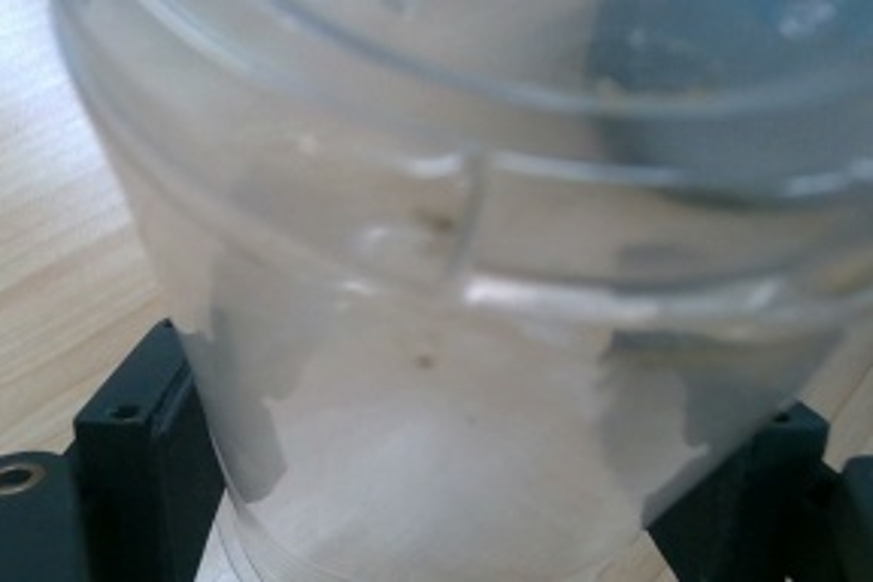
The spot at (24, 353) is 0.0 centimetres above the tabletop.
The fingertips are 8.6 centimetres off the tabletop.
